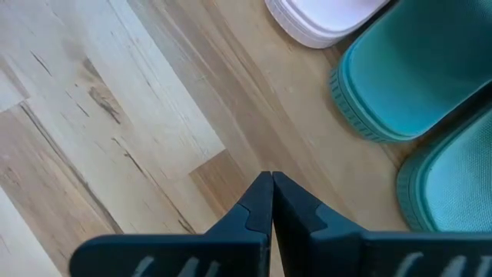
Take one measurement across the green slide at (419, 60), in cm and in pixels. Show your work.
Physical size: about 8.0 cm
Endpoints: (384, 15), (455, 106)
Size in the image = sqrt((455 - 384)^2 + (106 - 15)^2) = 115 px
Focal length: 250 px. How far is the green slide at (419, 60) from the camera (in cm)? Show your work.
Depth = focal length * physical size / size in the image = 250 * 8.0 / 115 = 17.4 cm
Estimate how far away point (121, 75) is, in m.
0.173
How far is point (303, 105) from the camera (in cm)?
18.5
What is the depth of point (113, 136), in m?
0.169
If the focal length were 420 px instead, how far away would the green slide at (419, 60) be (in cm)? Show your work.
Depth = focal length * physical size / size in the image = 420 * 8.0 / 115 = 29.2 cm
